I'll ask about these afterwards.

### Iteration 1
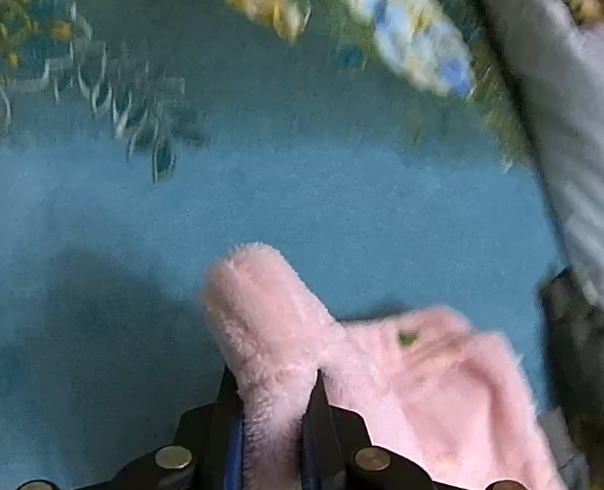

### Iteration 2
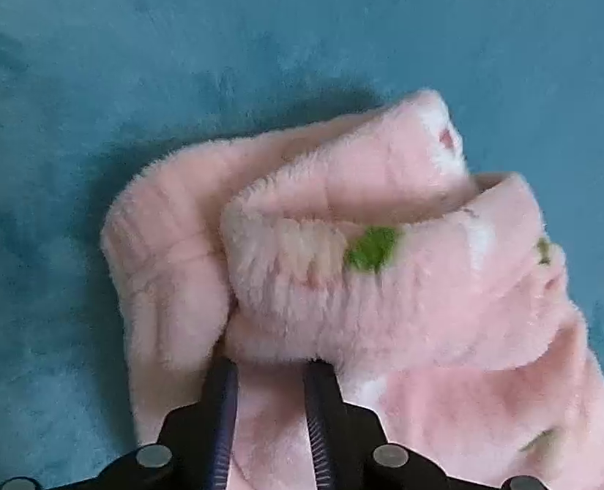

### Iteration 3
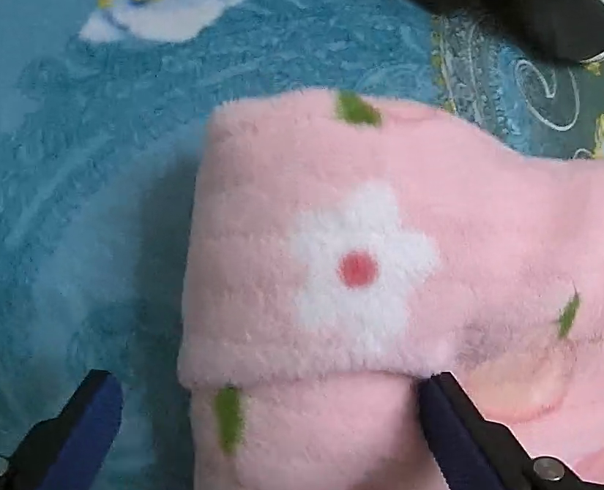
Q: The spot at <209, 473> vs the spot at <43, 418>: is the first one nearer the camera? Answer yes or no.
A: Yes
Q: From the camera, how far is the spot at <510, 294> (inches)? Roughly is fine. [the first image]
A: 15
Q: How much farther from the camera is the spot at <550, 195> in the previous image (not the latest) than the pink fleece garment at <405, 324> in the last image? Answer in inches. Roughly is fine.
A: 5
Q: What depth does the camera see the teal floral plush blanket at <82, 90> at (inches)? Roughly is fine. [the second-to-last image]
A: 6
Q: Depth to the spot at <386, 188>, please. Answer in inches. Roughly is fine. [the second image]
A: 5
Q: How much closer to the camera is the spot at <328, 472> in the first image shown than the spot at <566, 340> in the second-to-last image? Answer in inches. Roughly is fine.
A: 3
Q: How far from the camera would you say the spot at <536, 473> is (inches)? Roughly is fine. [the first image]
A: 9
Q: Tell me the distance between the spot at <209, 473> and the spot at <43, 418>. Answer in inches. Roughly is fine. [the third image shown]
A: 3
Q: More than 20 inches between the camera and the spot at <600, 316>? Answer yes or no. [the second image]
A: No
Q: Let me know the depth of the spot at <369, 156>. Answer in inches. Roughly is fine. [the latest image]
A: 4
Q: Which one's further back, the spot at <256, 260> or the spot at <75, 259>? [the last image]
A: spot at <75, 259>
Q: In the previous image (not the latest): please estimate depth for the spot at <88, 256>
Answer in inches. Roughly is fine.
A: 6
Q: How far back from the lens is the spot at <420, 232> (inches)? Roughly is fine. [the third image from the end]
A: 13
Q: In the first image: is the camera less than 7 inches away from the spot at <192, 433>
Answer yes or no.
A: Yes
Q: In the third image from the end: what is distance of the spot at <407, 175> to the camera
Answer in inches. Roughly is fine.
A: 14
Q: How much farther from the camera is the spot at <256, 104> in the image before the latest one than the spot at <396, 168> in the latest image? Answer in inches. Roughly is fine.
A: 2
